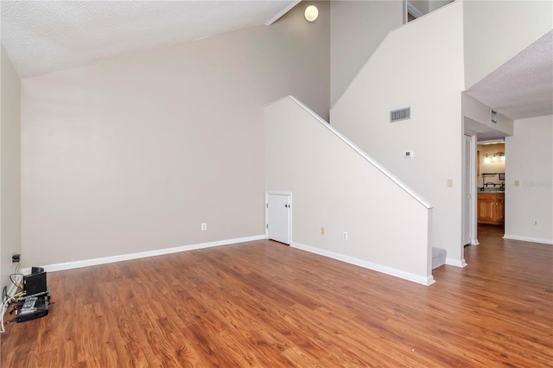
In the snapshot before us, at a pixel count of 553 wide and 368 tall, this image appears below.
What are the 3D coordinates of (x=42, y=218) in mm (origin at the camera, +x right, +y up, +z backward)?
(-3065, -448, -3512)

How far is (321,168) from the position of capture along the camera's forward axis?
436 centimetres

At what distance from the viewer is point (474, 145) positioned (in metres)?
5.23

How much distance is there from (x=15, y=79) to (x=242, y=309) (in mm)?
3672

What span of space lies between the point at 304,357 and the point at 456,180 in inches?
132

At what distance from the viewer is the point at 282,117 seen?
5.12 m

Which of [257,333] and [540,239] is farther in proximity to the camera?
[540,239]

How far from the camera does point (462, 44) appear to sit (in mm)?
3672

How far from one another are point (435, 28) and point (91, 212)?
5699 mm

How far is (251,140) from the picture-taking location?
17.7 ft

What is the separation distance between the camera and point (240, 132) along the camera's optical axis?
527 cm

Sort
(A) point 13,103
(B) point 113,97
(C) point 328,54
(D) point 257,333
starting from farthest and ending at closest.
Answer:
1. (C) point 328,54
2. (B) point 113,97
3. (A) point 13,103
4. (D) point 257,333

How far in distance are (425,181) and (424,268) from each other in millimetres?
1593

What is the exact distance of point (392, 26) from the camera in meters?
5.67

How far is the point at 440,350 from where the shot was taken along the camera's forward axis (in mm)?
1890

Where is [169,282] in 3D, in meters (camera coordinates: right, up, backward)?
(-1.27, -1.18, -3.19)

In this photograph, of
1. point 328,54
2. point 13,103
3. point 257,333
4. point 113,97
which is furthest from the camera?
point 328,54

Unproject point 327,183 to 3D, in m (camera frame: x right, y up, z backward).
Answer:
(0.81, 0.01, -4.29)

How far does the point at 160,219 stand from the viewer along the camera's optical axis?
14.4ft

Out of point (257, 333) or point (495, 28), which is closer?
point (257, 333)

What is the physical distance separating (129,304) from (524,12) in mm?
4965

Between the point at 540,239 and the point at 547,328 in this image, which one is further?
the point at 540,239

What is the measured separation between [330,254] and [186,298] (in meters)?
2.29
